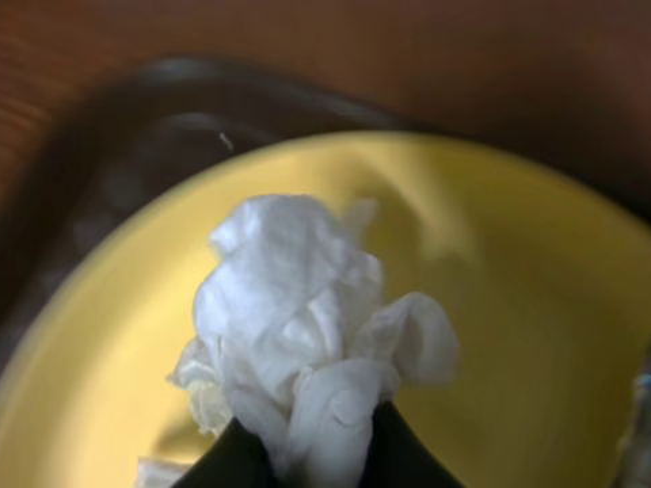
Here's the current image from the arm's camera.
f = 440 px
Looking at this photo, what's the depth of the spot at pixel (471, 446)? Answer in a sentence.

In camera coordinates, the spot at pixel (471, 446) has a depth of 12 cm.

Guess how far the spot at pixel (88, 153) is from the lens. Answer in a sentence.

The spot at pixel (88, 153) has a depth from the camera of 14 cm.

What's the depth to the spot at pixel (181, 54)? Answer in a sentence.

From the lens, the spot at pixel (181, 54) is about 16 cm away.

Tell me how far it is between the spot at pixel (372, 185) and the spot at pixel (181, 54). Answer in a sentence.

From the spot at pixel (372, 185) to the spot at pixel (181, 54) it is 9 cm.

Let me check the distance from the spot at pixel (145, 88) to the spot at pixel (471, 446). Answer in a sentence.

In the real scene, the spot at pixel (145, 88) and the spot at pixel (471, 446) are separated by 15 cm, point to point.

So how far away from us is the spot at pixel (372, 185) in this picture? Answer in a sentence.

From the viewpoint of this photo, the spot at pixel (372, 185) is 12 cm away.

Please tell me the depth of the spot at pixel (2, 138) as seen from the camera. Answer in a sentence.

The estimated depth of the spot at pixel (2, 138) from the camera is 15 cm.

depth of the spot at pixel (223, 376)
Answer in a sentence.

The spot at pixel (223, 376) appears at a camera distance of 8 cm.

